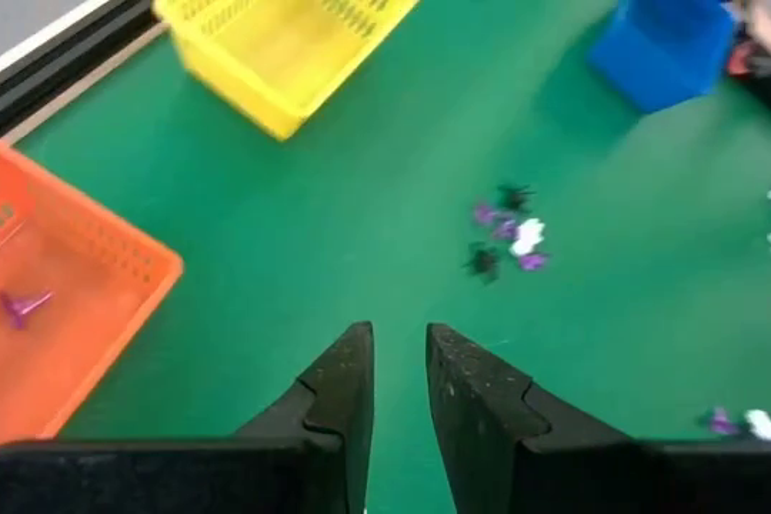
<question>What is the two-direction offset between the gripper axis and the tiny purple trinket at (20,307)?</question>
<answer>You'd move 7.8 in left and 2.1 in down.</answer>
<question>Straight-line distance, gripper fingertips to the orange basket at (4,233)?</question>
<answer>Looks like 10.2 in.</answer>
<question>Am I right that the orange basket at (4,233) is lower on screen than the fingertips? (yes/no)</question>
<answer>No.</answer>
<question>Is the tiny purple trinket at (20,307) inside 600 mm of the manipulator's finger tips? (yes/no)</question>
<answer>Yes.</answer>
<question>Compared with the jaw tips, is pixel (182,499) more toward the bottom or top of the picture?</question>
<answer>Pixel (182,499) is nearer the bottom of the picture than the jaw tips.</answer>
